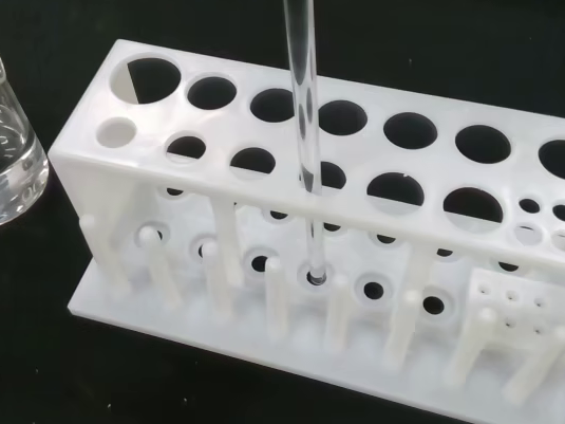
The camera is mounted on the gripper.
Which has the larger depth value, the rod located at (303, 100) or the surface at (434, 128)?
Answer:
The surface at (434, 128)
Is the surface at (129, 133) or is the surface at (8, 251) the farther one from the camera?
Answer:
The surface at (8, 251)
Please tell me the depth of the surface at (76, 398) as seen from the camera. [inches]
Answer:
About 11.5 inches
Depth estimate for the surface at (417, 347), please. [inches]
Answer:
About 11.7 inches
What's the camera depth reading for the surface at (61, 389)? [inches]
Answer:
About 11.6 inches
Distance between the rod located at (303, 100) and the surface at (185, 62) please
[inches]
Answer:
About 4.0 inches
How far from the camera would you say the surface at (185, 62) is? [inches]
Answer:
About 11.2 inches
